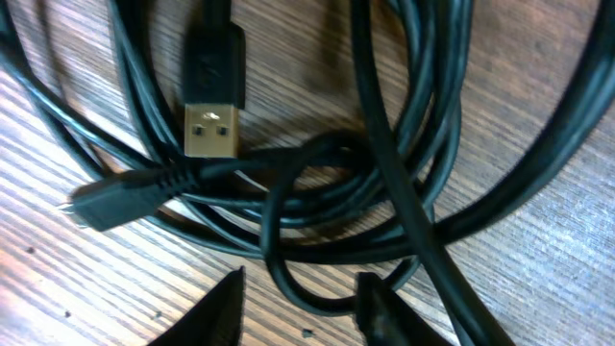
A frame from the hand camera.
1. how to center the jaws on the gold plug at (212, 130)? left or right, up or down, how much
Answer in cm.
left 3.0 centimeters, up 4.1 centimeters
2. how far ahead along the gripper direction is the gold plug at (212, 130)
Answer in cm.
approximately 2.7 centimeters
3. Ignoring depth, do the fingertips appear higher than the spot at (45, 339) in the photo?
yes
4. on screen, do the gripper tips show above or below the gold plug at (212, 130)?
below
